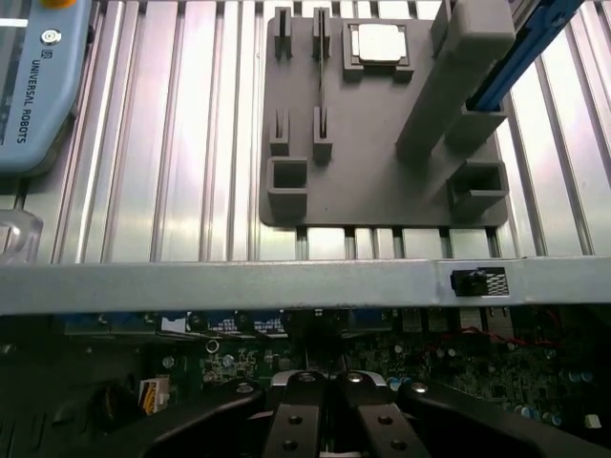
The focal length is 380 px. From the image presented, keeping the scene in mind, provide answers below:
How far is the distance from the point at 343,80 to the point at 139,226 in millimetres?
225

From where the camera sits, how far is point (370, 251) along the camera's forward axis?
30.8 cm

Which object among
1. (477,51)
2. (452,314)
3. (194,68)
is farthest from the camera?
(194,68)

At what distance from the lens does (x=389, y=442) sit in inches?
3.08

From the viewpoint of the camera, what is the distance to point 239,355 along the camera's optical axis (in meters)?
0.263

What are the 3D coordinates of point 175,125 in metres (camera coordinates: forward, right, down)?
(0.341, -0.118, -0.099)

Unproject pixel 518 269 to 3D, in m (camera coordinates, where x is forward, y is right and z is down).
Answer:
(0.131, 0.075, 0.013)

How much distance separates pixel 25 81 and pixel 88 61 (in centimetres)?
6.0

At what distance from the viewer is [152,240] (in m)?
0.307

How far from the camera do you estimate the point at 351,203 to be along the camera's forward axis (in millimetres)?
314

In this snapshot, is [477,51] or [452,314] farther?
[452,314]

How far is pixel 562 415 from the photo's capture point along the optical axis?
252mm

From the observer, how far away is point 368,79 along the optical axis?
0.352 metres

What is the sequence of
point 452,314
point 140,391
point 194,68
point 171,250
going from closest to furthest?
point 140,391
point 452,314
point 171,250
point 194,68

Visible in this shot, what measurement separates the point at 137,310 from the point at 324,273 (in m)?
0.063

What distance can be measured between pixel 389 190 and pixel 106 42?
0.312 meters

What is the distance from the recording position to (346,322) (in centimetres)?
16.3

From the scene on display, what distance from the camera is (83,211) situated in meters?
0.313

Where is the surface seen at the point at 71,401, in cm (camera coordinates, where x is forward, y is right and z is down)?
(17.9, -11.2, 8.1)

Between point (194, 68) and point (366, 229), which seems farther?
point (194, 68)

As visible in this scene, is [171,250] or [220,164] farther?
[220,164]

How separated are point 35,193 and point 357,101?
29.3cm

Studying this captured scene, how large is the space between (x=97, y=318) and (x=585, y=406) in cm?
30.7
